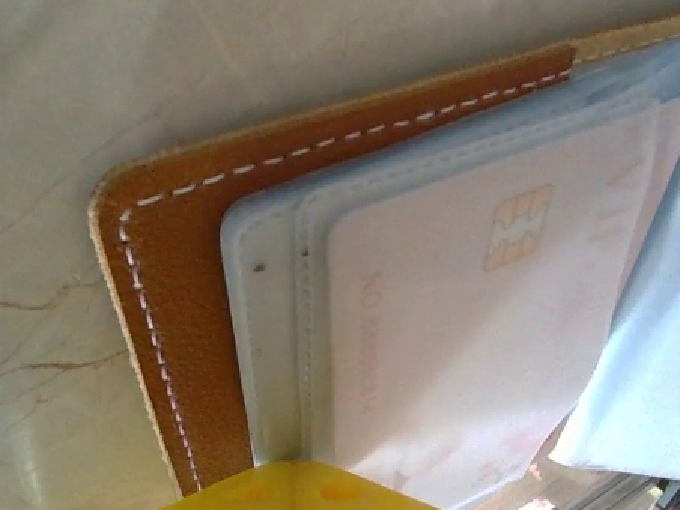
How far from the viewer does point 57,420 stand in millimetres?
65

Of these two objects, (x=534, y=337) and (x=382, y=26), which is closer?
(x=382, y=26)

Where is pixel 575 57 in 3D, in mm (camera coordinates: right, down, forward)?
(31, -26, 82)

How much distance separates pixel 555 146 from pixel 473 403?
1.96 inches

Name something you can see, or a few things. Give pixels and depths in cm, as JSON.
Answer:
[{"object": "pale credit card", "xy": [462, 315], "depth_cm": 9.3}]

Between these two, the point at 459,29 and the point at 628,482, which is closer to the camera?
the point at 459,29

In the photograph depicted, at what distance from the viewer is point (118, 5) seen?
4.7 cm

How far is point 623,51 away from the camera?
0.09 m

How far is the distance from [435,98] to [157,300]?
0.127 ft

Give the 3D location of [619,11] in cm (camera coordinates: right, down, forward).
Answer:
(3.9, -3.4, 8.8)

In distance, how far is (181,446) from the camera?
7.6cm

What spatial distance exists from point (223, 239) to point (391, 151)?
2.2 centimetres

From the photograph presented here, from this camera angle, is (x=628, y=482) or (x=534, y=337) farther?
(x=628, y=482)

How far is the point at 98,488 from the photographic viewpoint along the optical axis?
0.07m

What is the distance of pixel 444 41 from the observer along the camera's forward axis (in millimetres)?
71

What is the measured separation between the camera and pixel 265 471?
83 mm

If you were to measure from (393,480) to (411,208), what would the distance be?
0.06m

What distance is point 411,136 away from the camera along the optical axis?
7.1 centimetres
